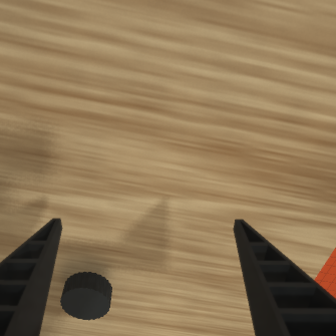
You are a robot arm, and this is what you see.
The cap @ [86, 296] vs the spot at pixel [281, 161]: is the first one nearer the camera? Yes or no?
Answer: No.
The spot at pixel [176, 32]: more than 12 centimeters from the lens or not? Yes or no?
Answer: Yes.
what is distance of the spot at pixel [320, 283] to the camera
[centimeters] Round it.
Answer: I'd say 160 centimeters.
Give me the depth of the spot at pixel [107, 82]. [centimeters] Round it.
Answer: 18 centimeters, roughly.
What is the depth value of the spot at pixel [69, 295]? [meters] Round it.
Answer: The depth is 0.24 meters.
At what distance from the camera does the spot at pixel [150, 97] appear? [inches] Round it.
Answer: Around 7 inches.
